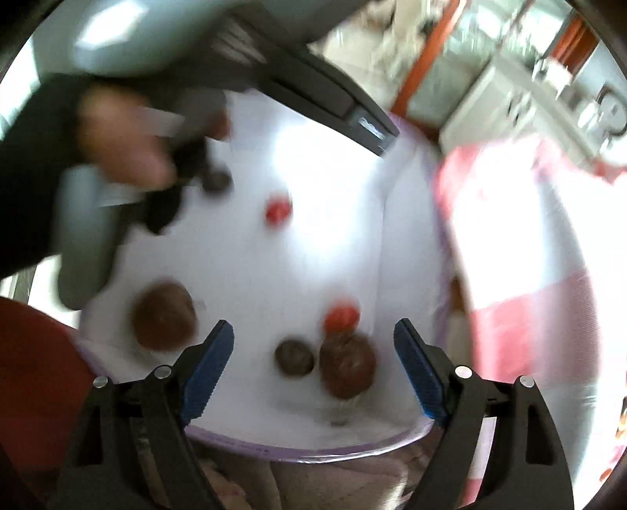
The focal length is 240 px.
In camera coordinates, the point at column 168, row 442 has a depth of 0.04 m.
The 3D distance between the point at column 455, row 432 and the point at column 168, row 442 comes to 0.07 m.
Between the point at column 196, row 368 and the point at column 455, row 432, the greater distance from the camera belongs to the point at column 196, row 368.
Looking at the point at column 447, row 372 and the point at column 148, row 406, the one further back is the point at column 447, row 372.
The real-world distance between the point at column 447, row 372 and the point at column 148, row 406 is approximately 0.10 m.
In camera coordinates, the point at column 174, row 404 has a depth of 0.06 m.
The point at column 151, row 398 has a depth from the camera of 0.05 m.
